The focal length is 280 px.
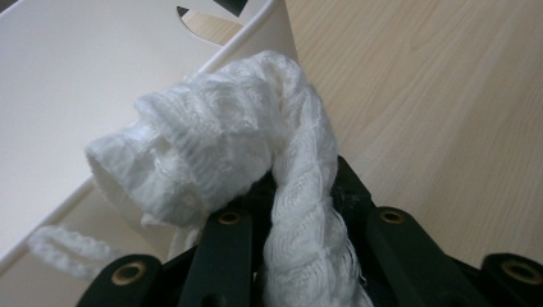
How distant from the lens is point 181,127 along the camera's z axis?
72 mm

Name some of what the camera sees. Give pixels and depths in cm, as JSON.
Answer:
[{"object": "white cloth", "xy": [218, 147], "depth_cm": 7.4}]

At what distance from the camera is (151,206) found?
0.075 meters

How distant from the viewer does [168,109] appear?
0.074 metres

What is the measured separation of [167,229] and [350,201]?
5.6 centimetres

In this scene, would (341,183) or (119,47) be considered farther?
(119,47)

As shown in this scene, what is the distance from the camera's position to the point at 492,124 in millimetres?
194

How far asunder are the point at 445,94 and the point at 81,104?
30.3cm

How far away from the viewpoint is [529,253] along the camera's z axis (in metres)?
0.152

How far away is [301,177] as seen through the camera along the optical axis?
7.5 centimetres

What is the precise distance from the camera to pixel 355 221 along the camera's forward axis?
78 mm

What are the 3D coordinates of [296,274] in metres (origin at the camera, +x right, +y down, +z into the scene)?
(0.006, 0.027, 0.062)

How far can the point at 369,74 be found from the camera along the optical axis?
0.250 metres

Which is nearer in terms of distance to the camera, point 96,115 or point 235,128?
point 235,128

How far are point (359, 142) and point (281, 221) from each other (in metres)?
0.164

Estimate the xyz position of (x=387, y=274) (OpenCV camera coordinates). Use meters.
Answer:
(0.024, 0.026, 0.059)

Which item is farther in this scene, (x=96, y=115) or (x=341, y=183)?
(x=96, y=115)

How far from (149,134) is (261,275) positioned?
4.7 centimetres
